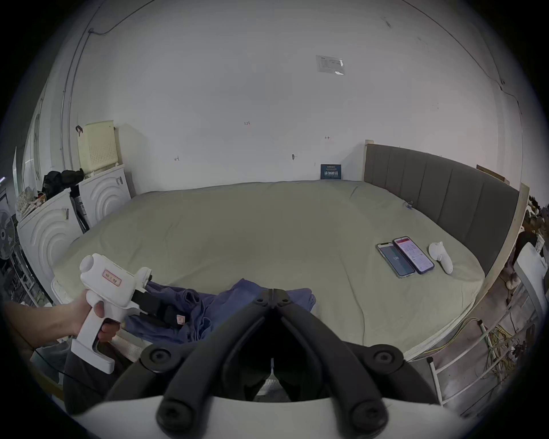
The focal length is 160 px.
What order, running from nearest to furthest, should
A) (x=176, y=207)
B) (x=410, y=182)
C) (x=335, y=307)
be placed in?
(x=335, y=307) → (x=410, y=182) → (x=176, y=207)

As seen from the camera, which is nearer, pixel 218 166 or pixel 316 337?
pixel 316 337

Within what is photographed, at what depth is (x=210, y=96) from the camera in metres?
0.96

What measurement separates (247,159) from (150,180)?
98.9 cm

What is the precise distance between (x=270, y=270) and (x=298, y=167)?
101.9 centimetres

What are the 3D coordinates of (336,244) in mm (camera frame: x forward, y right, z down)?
(480, 192, 77)

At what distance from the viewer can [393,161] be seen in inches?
30.03

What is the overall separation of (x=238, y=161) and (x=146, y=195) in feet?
2.89

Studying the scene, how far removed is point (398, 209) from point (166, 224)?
1068 mm

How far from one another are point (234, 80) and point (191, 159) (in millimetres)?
734

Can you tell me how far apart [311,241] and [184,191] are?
1077 mm

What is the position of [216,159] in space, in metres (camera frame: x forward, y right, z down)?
(1.195, -0.470, -0.483)

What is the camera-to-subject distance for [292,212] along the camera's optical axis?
694 mm

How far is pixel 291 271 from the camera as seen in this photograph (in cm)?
39.6

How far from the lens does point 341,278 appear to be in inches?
14.19

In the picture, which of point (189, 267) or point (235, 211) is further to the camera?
point (235, 211)

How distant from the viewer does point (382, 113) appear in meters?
1.00

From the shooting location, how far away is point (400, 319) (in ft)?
0.76

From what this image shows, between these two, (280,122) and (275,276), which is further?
(280,122)

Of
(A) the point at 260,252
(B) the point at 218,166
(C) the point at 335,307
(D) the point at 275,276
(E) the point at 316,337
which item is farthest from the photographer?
(B) the point at 218,166

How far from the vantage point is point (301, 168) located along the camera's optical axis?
1.24 meters

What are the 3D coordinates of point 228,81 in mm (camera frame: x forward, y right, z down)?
(907, -352, -1052)

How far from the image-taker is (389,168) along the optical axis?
0.81 metres
